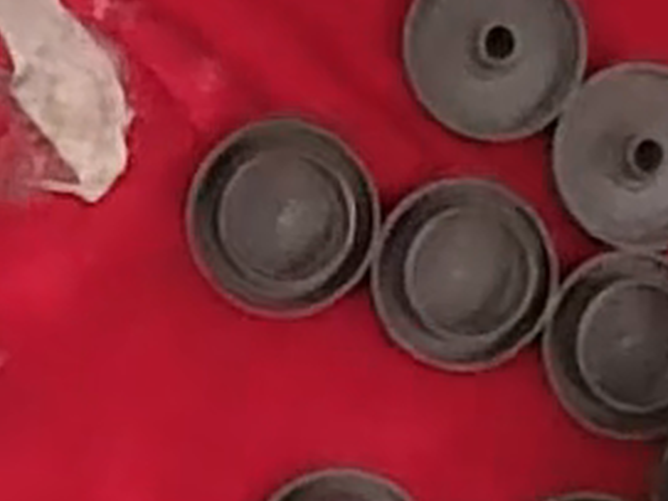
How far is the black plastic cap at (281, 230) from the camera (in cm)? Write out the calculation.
Edge pixels: (281, 116), (282, 319)
True span ≈ 3.5 cm
Apparent span = sqrt((282 - 281)^2 + (319 - 116)^2) = 203 px
Focal length ≈ 1580 px
Distance = focal length * true span / apparent span = 1580 * 3.5 / 203 = 27.2 cm
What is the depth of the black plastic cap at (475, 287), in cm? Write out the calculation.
Edge pixels: (462, 178), (462, 372)
True span ≈ 3.4 cm
Apparent span = 372 - 178 = 194 px
Distance = focal length * true span / apparent span = 1580 * 3.4 / 194 = 27.7 cm
